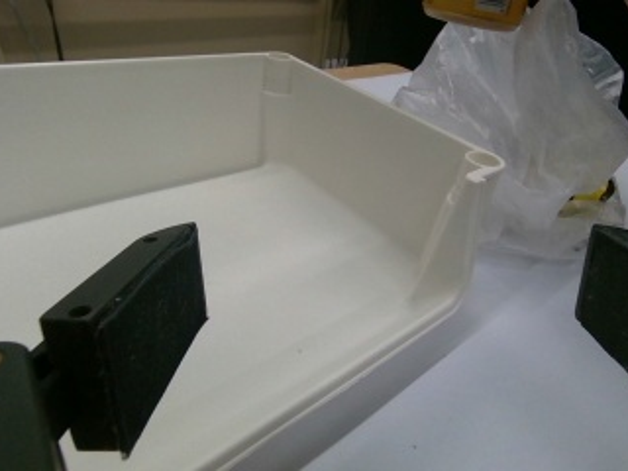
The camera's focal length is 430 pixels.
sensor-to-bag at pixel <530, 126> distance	24.8 cm.
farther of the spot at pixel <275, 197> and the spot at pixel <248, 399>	The spot at pixel <275, 197>.
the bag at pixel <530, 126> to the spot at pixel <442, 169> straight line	7.4 cm.
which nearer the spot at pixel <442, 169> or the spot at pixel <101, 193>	The spot at pixel <442, 169>.
